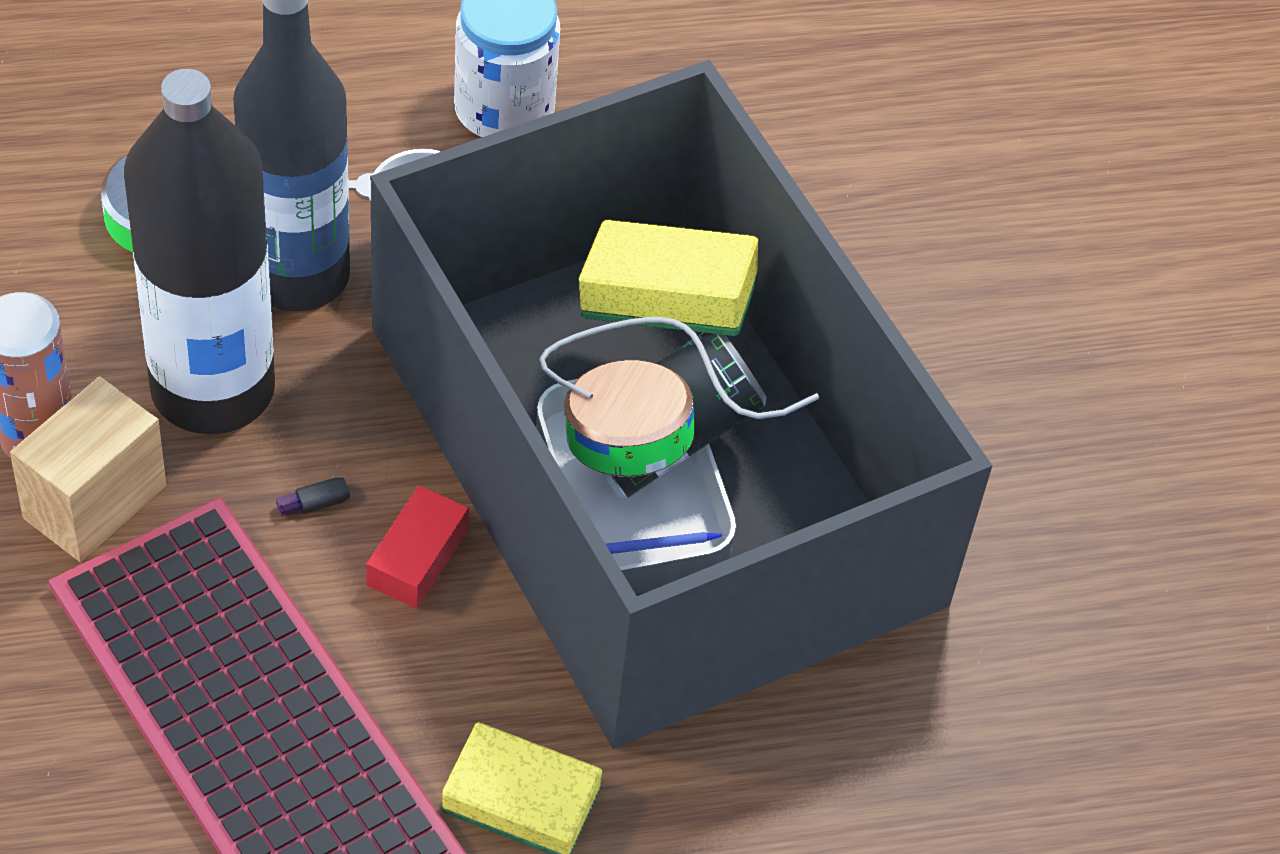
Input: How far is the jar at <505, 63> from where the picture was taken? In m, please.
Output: ~2.07m.
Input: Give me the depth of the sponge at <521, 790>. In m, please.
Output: ~1.80m.
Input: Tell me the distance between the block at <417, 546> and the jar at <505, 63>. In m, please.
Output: ~0.39m.
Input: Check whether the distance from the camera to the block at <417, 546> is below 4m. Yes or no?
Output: Yes.
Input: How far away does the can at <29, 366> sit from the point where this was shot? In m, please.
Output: ~1.85m.
